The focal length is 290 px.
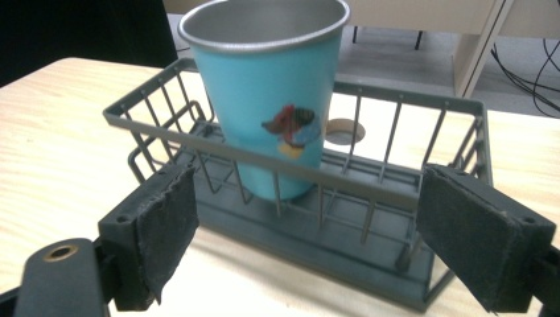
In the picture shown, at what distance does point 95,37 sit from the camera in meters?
1.25

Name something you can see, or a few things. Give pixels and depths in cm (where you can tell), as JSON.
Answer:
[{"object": "dark grey wire basket", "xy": [369, 198]}, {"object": "teal metal cup", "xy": [268, 105], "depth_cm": 13.8}]

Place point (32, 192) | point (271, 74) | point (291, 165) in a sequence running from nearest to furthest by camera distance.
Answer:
point (271, 74)
point (291, 165)
point (32, 192)

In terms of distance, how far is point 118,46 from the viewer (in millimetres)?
1336

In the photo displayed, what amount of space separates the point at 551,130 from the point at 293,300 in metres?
0.32

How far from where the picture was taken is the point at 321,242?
0.683 feet

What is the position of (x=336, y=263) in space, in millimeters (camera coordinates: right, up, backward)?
(39, -73, -199)

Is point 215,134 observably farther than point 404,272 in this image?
Yes

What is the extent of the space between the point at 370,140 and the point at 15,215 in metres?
0.36

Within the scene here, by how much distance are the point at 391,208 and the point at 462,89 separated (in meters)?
1.50

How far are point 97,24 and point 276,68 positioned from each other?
1481 millimetres

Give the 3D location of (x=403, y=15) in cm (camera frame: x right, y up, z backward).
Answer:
(57.5, 66.4, -132.4)

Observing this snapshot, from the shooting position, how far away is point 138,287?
6.6cm

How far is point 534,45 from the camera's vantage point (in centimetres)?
178.4

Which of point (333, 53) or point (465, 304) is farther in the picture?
point (465, 304)

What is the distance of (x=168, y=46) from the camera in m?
1.31

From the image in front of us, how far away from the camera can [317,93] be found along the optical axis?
14.3 cm

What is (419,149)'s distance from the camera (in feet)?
0.96
